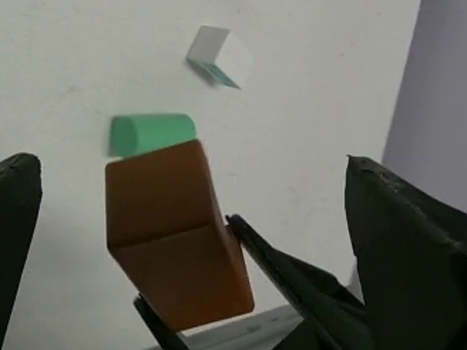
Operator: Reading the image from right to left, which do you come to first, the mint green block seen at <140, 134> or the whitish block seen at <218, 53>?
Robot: The whitish block.
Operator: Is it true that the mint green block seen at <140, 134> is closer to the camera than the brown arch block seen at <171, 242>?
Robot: No.
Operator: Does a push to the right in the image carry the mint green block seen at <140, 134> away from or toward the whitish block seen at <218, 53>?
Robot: Toward.
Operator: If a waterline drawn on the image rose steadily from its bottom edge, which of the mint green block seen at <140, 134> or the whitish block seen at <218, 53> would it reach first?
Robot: The mint green block.
